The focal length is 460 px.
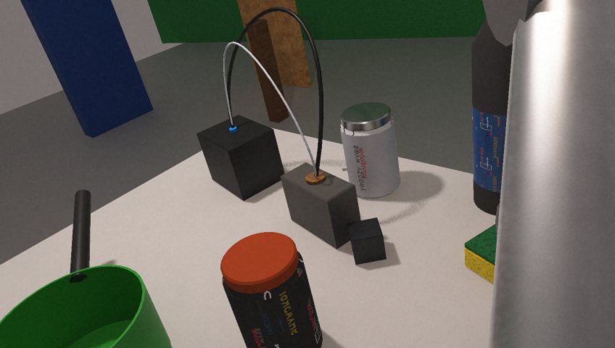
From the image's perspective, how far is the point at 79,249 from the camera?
58.9cm

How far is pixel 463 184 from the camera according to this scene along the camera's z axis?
72.5 centimetres

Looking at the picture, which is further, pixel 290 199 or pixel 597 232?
pixel 290 199

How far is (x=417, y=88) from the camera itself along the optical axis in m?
2.769

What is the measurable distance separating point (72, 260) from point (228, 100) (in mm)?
370

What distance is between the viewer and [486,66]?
547 mm

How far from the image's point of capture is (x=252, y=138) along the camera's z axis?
78.1cm

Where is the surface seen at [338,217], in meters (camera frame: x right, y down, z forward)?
(0.042, 0.060, 0.628)

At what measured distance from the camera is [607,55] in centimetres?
23.8

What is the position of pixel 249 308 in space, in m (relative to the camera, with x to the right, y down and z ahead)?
(-0.055, 0.128, 0.434)

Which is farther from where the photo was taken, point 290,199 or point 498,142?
point 290,199

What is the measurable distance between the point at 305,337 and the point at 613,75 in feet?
1.177

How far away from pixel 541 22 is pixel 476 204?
0.449m

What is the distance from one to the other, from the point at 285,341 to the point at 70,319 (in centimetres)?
30.0

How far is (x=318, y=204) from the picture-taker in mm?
630

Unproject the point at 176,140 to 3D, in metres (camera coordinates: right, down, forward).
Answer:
(-0.802, -0.207, 2.805)

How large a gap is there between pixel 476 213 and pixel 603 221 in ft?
1.500

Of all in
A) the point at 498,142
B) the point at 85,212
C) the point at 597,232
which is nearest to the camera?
the point at 597,232

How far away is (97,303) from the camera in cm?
58.4

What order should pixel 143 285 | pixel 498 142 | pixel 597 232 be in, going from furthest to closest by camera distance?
pixel 498 142 > pixel 143 285 > pixel 597 232

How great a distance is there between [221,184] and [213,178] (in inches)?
1.30

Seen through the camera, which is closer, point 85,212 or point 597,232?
point 597,232

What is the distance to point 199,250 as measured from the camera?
70.9 centimetres
